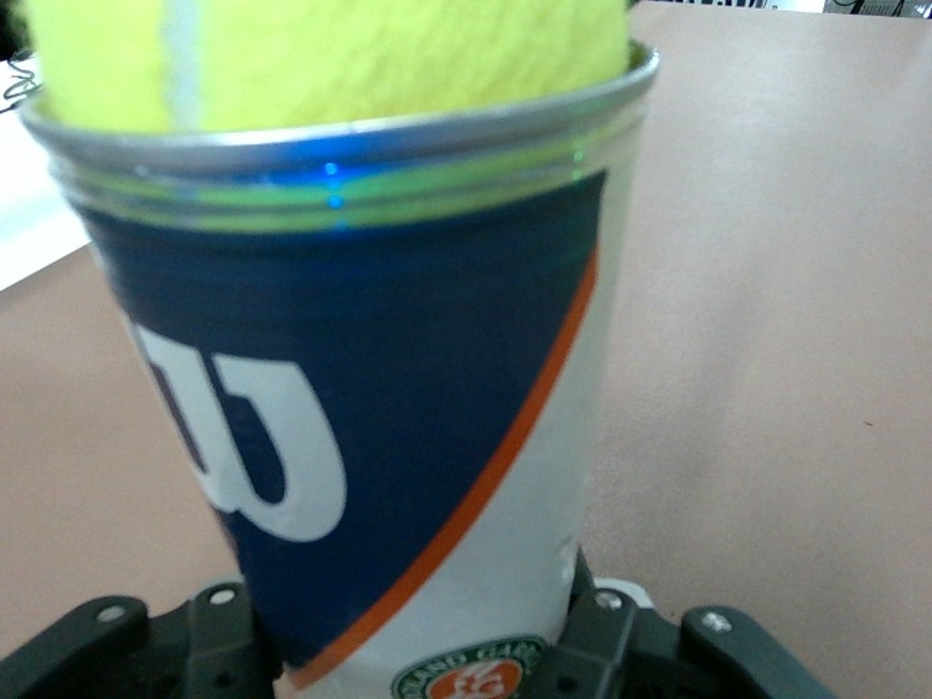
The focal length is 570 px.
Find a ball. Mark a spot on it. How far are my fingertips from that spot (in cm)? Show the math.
Where the fingertips would meet: at (435, 569), depth ~ 16.4 cm
Ball: at (337, 60), depth ~ 5.7 cm
Forward = object depth - fingertip depth = 5.7 - 16.4 = -10.7 cm
Right of the fingertips ~ -0.3 cm
Down from the fingertips ~ -9.2 cm
Distance = sqrt(forward**2 + right**2 + down**2) = sqrt((-10.7)**2 + (-0.3)**2 + (-9.2)**2) = 14.1 cm
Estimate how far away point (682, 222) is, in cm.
44.4
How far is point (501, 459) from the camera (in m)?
0.080
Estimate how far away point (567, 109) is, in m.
0.061
